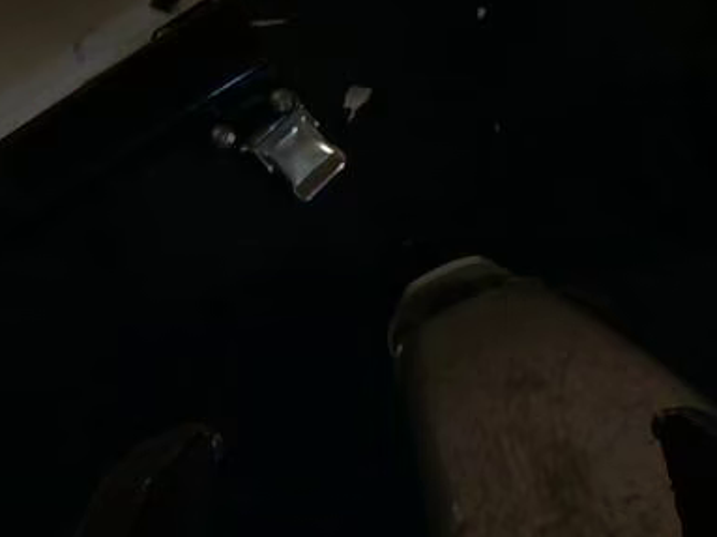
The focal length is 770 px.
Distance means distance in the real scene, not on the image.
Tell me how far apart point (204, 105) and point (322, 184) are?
0.214 ft

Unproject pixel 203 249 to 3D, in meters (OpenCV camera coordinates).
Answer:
(-0.076, -0.009, 0.377)

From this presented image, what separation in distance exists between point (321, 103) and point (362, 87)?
0.021 meters

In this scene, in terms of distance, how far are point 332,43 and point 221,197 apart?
0.294 feet

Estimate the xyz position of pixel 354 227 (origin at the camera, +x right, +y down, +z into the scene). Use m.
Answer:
(-0.002, -0.020, 0.382)

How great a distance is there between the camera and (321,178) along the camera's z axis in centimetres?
34.2

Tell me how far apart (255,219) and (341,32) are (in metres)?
0.097

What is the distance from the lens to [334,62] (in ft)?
1.214

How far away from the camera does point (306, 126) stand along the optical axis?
1.106ft

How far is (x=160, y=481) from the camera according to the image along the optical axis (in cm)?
8.7

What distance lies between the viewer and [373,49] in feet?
1.215

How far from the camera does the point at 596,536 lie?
10.5 cm

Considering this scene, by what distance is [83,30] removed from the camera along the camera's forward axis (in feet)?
1.217

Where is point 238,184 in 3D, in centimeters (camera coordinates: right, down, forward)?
(-5.8, -4.0, 37.5)

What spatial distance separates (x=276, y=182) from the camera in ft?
1.237

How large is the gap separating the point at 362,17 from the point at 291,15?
33 millimetres

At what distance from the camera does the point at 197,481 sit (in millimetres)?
99

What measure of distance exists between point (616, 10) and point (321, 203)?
0.558 feet
